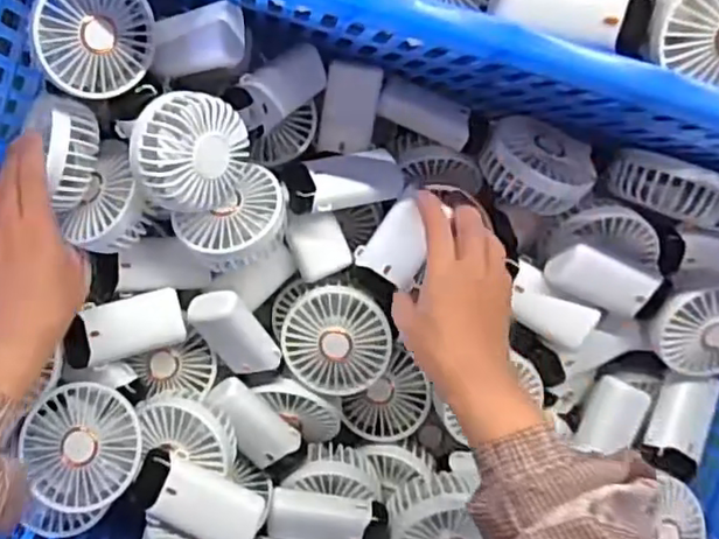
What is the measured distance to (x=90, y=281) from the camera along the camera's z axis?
545 millimetres

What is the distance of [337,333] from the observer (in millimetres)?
575

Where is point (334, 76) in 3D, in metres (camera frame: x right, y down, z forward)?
(-0.021, -0.160, 0.561)

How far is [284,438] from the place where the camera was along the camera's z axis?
0.599 metres

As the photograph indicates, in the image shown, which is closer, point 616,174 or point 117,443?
point 117,443

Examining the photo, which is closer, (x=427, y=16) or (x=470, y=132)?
(x=427, y=16)

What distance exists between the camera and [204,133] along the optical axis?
1.537 feet

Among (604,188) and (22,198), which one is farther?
(604,188)

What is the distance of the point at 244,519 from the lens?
0.529 metres

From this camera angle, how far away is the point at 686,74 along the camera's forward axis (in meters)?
0.459

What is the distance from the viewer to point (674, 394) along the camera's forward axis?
65.9 cm

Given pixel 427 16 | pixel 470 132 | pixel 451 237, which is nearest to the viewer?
pixel 427 16

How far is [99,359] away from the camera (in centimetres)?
52.2

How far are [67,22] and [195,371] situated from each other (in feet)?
0.991

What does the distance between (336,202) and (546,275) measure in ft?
0.603

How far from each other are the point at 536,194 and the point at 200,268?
27.8 cm

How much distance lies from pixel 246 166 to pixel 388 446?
0.954 ft

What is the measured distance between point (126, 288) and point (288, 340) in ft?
0.459

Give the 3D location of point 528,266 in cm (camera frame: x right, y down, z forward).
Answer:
(13.2, -0.6, 60.0)

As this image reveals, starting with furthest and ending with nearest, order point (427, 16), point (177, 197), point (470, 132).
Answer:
point (470, 132), point (177, 197), point (427, 16)

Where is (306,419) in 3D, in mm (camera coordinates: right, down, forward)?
(-49, 126, 616)

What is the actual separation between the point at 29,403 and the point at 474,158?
0.402 meters

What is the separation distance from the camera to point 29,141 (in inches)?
17.58
